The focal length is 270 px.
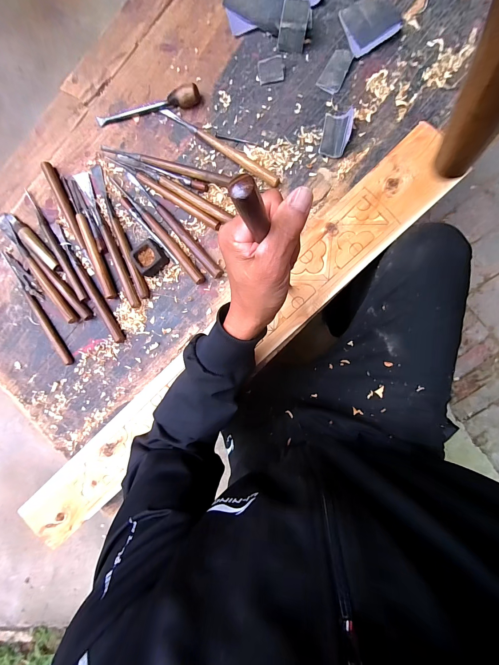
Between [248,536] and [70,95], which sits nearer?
[248,536]

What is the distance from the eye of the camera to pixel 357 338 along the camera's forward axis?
1.487ft

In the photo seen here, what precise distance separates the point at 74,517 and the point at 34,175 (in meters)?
0.63

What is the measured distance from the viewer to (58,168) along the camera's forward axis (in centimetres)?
49.8

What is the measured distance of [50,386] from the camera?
52.9cm

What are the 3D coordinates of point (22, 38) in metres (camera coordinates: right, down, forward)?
(-0.876, -1.137, 1.055)

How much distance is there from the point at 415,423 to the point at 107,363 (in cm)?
53.3

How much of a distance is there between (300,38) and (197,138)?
213 millimetres

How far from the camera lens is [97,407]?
0.51 meters

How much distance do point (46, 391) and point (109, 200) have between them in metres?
0.38

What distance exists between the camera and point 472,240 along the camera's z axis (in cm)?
82.6

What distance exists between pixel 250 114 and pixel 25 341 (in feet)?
1.92

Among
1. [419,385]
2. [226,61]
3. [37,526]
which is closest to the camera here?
[419,385]

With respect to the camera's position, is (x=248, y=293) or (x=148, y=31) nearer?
(x=248, y=293)

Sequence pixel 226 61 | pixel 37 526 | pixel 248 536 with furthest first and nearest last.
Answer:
pixel 37 526, pixel 226 61, pixel 248 536

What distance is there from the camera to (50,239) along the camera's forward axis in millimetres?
506

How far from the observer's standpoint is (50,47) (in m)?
1.05

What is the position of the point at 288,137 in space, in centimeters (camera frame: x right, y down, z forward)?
(6.3, -31.4, 44.0)

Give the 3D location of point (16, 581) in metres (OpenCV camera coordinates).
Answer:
(-0.937, 1.001, 1.096)

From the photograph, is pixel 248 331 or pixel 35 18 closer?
pixel 248 331

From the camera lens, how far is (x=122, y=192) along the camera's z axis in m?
0.48

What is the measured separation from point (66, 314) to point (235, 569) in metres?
0.49

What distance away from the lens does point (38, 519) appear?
49.8 cm
